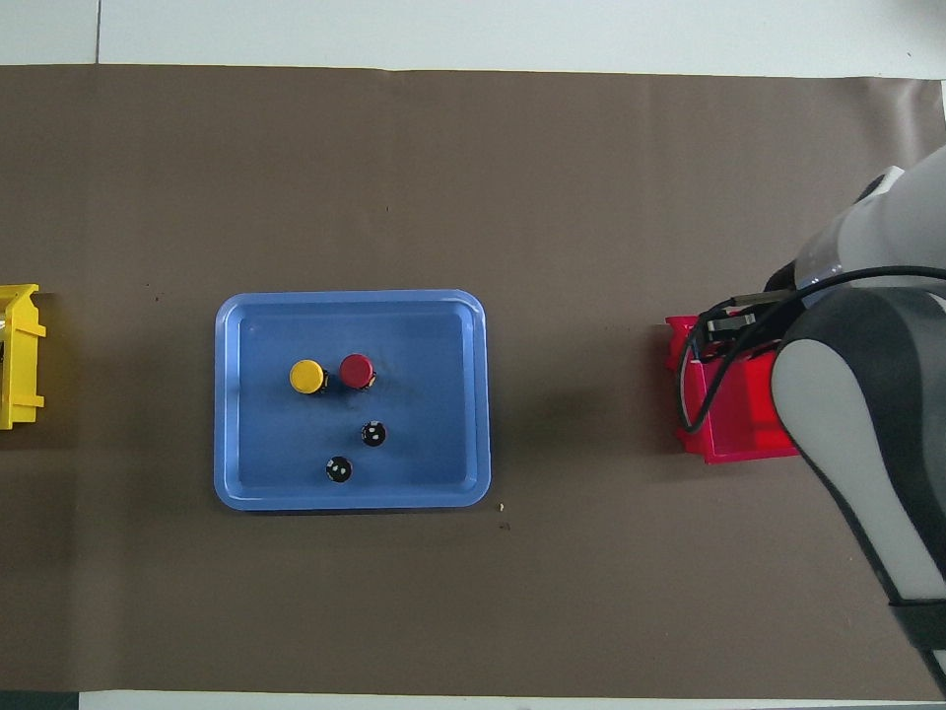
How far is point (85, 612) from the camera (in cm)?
81.3
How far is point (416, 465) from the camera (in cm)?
84.0
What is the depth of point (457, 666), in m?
0.814
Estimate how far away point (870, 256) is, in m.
0.411
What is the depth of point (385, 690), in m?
0.813
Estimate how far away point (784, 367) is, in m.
0.364
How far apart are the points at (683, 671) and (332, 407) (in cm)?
53.0
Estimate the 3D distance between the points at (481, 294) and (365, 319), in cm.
15.2
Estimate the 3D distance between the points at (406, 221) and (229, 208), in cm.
23.2
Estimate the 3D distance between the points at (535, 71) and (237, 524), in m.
0.703
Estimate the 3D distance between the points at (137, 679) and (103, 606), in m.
0.096
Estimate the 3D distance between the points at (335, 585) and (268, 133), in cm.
58.3
